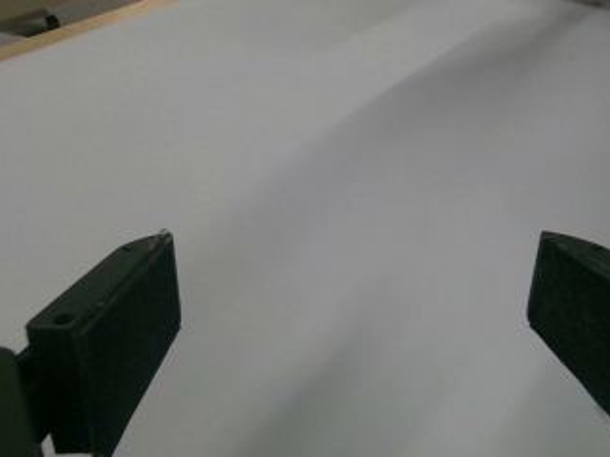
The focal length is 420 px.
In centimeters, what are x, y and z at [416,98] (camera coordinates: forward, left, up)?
(28.4, -7.7, 9.0)

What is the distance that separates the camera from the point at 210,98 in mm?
296

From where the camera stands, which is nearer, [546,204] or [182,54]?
[546,204]

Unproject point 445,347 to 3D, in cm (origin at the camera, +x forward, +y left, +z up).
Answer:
(16.6, -5.6, -4.8)

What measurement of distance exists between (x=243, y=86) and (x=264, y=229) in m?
0.142

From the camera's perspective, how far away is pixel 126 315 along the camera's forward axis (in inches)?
2.97

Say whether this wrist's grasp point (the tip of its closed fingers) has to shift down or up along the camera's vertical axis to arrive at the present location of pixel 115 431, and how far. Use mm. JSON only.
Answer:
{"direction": "down", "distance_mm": 28}

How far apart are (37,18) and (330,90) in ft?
6.467

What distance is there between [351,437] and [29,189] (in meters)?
0.222

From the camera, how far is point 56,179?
0.801ft

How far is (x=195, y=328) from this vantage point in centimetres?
17.7

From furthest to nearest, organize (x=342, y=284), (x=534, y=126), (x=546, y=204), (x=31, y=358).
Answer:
1. (x=534, y=126)
2. (x=546, y=204)
3. (x=342, y=284)
4. (x=31, y=358)

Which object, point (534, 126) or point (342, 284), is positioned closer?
point (342, 284)

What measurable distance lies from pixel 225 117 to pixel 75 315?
23.3 cm

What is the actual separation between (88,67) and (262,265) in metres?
0.255

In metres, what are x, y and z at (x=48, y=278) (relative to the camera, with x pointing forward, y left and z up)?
(0.198, 0.122, -0.024)

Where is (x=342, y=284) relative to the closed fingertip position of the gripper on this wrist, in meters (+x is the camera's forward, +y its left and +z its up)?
(0.074, -0.006, -0.018)

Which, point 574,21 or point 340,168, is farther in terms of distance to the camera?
point 574,21

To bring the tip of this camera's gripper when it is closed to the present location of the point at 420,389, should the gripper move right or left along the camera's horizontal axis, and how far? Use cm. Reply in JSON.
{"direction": "right", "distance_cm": 3.3}

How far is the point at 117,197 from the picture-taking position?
232mm

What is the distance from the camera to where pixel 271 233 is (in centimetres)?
21.0

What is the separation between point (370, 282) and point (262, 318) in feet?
0.168

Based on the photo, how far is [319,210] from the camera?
21.9 centimetres

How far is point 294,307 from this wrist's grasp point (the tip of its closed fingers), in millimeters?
75

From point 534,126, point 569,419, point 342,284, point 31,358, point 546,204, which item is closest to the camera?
point 31,358

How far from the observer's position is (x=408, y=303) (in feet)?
0.590

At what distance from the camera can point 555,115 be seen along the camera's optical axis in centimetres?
26.3
